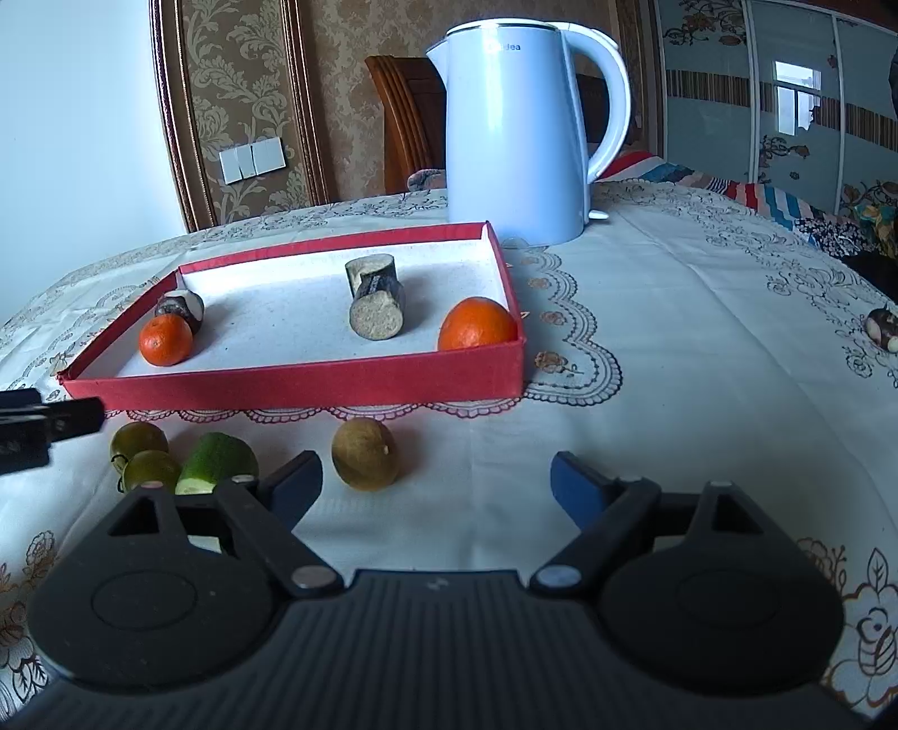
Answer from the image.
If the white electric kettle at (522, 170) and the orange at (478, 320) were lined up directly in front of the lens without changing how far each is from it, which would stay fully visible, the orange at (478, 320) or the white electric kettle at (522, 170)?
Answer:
the orange
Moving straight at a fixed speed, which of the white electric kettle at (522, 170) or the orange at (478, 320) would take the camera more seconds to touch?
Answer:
the white electric kettle
